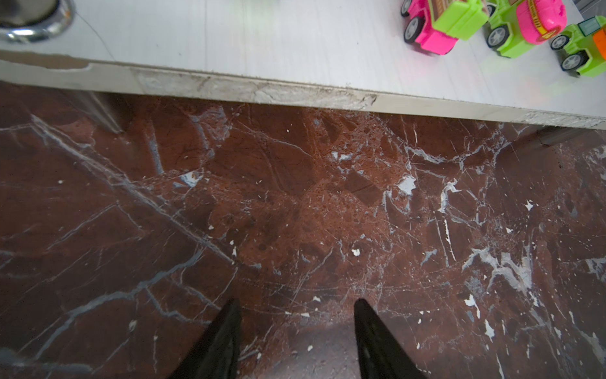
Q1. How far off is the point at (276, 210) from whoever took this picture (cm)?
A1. roughly 15.2cm

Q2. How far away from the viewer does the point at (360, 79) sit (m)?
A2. roughly 0.120m

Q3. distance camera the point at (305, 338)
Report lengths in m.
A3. roughly 0.135m

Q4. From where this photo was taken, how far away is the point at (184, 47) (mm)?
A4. roughly 93mm

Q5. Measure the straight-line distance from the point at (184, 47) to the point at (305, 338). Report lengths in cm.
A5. roughly 15.8cm

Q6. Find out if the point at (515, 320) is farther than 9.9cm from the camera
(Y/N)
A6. Y

